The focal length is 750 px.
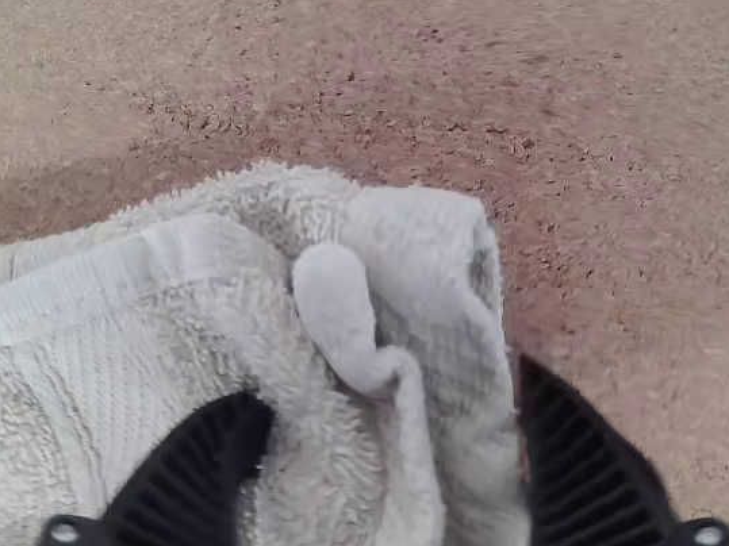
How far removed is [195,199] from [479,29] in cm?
6.0

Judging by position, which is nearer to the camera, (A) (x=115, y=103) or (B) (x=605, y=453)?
(B) (x=605, y=453)

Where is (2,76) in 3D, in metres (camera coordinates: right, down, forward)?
(-0.078, -0.042, 0.136)

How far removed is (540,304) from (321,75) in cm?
5.7

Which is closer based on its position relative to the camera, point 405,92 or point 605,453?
point 605,453

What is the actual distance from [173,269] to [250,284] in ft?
0.045

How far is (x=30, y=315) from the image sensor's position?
0.409 ft

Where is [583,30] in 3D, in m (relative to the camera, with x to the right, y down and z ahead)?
(0.041, -0.046, 0.130)

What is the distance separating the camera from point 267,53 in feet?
0.435

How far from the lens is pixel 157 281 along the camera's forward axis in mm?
124

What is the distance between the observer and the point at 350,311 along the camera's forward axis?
12.2cm

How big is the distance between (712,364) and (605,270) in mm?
27

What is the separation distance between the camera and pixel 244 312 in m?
0.123

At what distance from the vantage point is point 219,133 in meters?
0.131

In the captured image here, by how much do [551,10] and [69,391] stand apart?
11.4 cm

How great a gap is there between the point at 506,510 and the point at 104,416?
72 mm

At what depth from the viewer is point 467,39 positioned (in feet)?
0.428

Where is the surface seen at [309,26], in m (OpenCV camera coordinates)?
(-0.011, -0.046, 0.133)

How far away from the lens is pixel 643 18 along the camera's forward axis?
0.424 feet

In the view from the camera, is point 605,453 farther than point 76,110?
No

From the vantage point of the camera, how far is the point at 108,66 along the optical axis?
0.440 ft
